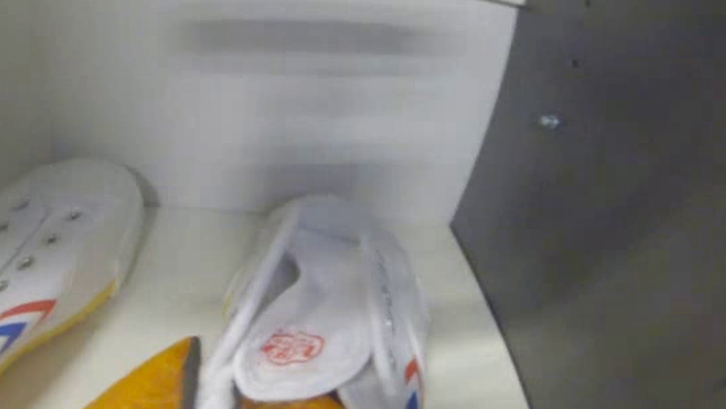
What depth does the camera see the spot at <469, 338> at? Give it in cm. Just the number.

20.8

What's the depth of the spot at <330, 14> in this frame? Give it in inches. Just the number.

7.2

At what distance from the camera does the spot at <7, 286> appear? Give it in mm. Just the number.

122

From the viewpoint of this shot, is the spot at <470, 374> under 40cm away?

Yes

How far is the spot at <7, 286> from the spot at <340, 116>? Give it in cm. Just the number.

18.0

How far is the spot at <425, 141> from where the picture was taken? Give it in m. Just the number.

0.240

